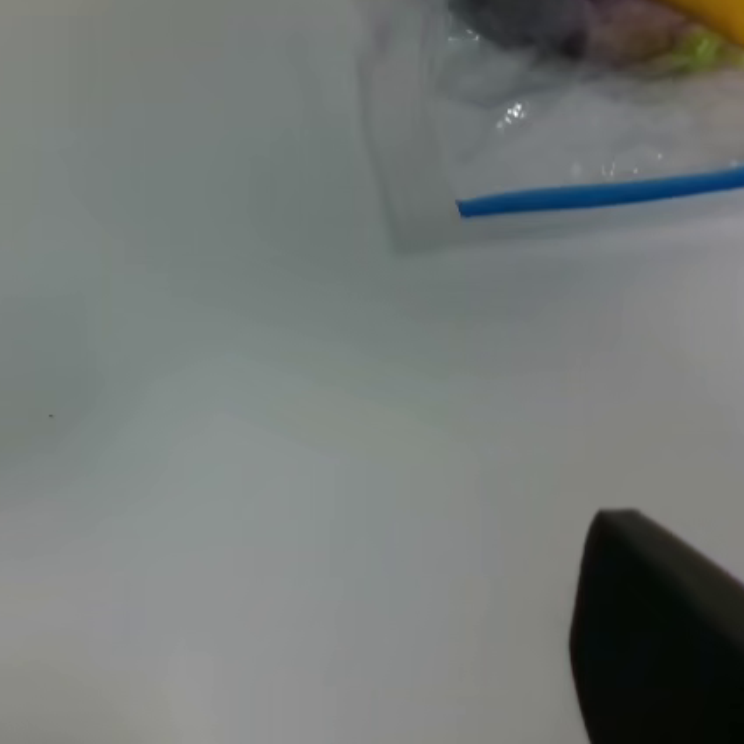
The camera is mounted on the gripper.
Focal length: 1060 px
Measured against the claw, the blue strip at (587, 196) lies right.
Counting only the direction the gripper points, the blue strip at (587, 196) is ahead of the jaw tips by 339 millimeters.
